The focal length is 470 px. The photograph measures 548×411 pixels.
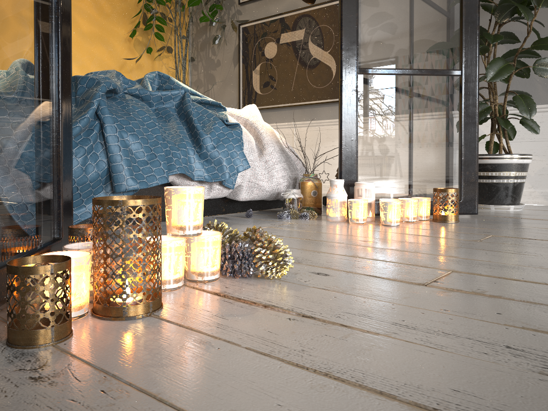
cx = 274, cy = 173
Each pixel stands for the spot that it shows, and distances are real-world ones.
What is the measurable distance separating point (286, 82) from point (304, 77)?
0.61 feet

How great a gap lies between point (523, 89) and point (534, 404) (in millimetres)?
2841

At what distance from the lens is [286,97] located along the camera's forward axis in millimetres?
4045

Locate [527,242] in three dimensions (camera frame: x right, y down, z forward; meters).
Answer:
(0.79, 0.22, 1.47)

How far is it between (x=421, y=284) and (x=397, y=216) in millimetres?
894

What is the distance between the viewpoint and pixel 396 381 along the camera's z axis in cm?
53

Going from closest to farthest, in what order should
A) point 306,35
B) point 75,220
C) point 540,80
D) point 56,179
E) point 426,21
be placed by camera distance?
point 56,179, point 75,220, point 426,21, point 540,80, point 306,35

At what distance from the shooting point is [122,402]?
0.48 m

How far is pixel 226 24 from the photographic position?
452 centimetres

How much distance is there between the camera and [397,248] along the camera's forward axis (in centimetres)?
137

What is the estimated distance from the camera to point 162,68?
4.59 m

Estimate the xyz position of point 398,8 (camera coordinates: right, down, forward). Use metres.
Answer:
(0.56, -0.74, 2.13)

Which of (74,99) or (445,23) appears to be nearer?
(74,99)

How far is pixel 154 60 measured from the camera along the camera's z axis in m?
4.51

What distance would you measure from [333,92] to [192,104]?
6.17 ft

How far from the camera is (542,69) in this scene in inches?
93.4

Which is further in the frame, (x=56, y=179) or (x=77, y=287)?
(x=56, y=179)

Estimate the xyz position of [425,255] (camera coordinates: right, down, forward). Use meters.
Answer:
(0.40, 0.22, 1.26)

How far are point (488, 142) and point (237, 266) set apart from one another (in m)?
2.21

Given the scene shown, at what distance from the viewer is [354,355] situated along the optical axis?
60 cm

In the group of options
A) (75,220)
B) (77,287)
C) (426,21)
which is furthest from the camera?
(426,21)

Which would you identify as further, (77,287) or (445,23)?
(445,23)

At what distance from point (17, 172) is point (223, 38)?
391 centimetres
